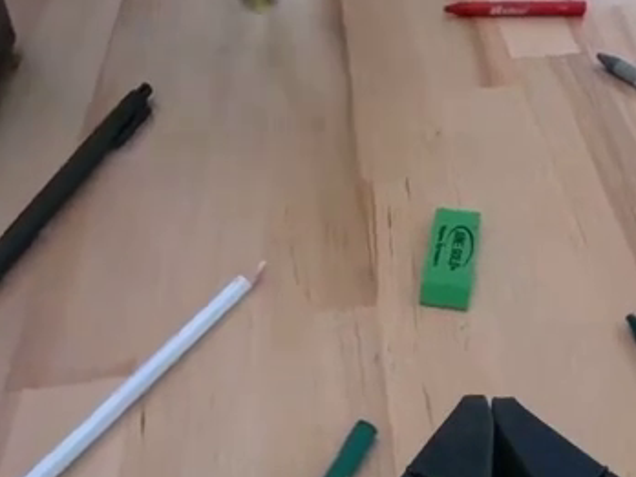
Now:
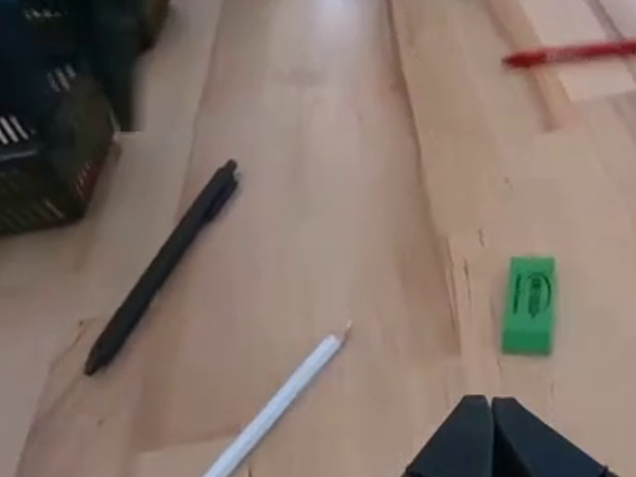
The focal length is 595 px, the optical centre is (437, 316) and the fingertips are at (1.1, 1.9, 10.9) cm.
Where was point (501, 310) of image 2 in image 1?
[422, 261]
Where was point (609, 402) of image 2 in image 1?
[522, 359]
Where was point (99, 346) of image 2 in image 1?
out of view
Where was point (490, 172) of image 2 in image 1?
[422, 122]
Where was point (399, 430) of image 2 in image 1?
[306, 376]
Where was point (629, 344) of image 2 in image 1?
[547, 303]
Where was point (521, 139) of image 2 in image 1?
[457, 92]
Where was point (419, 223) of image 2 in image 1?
[344, 168]
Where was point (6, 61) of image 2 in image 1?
out of view
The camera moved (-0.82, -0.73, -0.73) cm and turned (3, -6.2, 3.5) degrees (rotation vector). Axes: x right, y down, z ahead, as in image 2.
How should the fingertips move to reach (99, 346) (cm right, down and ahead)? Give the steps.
Match in image 1: out of view, so can't triangulate
Depth ≈ 26.4 cm
Right of the camera = (x − centre x) × depth / focal length = (99 − 437) × 26.4 / 595 = -15.0 cm
Down from the camera = (y − centre y) × depth / focal length = (346 − 316) × 26.4 / 595 = 1.3 cm
From the fingertips = (right, down, depth) − fingertips = (-15.0, 1.3, 26.4) − (1.1, 1.9, 10.9) = (-16.1, -0.6, 15.5) cm
Is that point where the fingertips would close? no
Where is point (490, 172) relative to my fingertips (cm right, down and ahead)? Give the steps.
Match in image 1: (422, 122)
Lens distortion: small
With the camera's turn undone = (422, 122) rotated by (-3, 6.2, -3.5) degrees = (475, 155)
Parallax in y = 155 − 172 = -17 px
Pixels from centre = 155 − 316 = -161 px
Depth = (focal length × move down − pixels from centre × move ahead) / parallax = (595 × (-0.73) − (-161) × (-0.73)) / (-17) = (-434.35 − 117.53) / (-17) = -551.88 / (-17) = 32.5 cm
Right of the camera = (x − centre x) × depth / focal length = (490 − 437) × 32.5 / 595 = 2.9 cm
Down from the camera = (y − centre y) × depth / focal length = (172 − 316) × 32.5 / 595 = -7.9 cm
From the fingertips = (right, down, depth) − fingertips = (2.9, -7.9, 32.5) − (1.1, 1.9, 10.9) = (1.8, -9.8, 21.6) cm
Is that point where the fingertips would close? no
